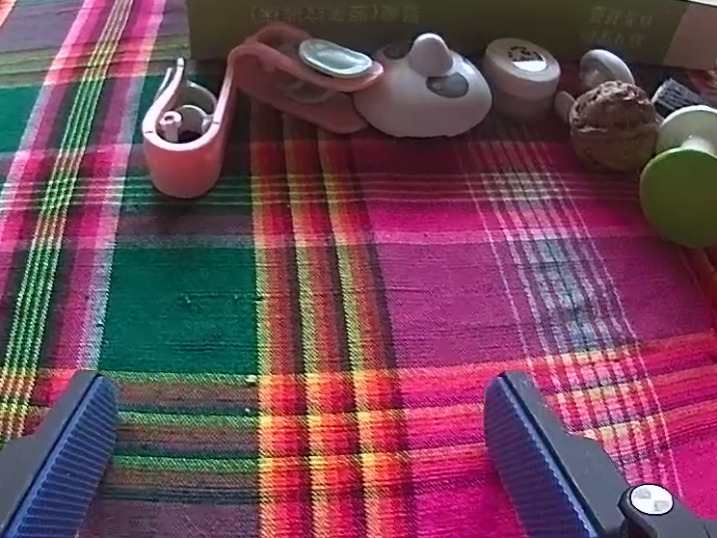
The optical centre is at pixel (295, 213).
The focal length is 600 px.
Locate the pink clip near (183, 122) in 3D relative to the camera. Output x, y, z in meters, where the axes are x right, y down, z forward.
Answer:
(-0.034, -0.029, 0.170)
